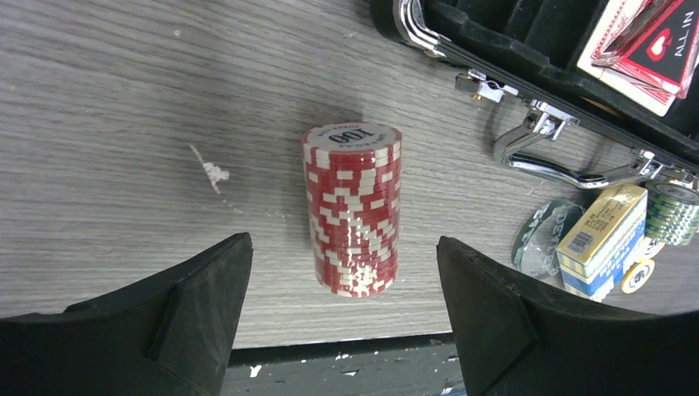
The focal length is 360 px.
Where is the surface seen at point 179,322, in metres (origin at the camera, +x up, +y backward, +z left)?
(-0.030, -0.085, 0.041)

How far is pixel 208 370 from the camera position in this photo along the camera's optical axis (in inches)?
4.03

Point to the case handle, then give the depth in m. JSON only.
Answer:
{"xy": [547, 167], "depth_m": 0.215}

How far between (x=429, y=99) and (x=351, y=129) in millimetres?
50

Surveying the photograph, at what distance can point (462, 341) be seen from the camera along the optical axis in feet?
0.373

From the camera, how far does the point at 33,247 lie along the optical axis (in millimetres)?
133

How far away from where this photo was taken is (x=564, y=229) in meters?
0.251

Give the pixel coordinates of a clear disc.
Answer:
(539,239)

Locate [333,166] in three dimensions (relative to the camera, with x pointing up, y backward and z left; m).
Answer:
(0.012, -0.128, 0.006)

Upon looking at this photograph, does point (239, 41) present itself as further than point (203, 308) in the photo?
Yes

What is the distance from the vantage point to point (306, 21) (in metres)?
0.136

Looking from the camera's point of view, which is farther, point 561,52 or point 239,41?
point 561,52

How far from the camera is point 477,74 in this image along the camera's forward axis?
0.440 feet

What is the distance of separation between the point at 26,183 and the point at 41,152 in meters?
0.013

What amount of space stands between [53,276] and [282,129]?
0.357 feet

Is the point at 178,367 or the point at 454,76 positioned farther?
the point at 454,76

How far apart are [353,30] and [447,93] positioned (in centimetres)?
5.8

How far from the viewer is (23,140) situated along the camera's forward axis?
11.8 cm

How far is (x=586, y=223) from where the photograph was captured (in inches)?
9.34
